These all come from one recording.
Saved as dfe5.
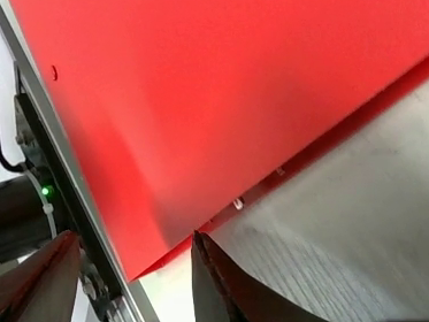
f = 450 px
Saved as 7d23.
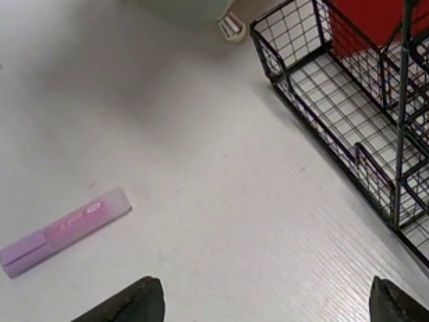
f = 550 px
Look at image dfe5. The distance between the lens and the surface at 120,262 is 22.3 cm.
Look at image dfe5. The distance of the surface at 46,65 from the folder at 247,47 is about 15.9 cm.
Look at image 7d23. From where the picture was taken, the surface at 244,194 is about 45.2 cm away.
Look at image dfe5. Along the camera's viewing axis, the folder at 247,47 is 11.4 cm out.
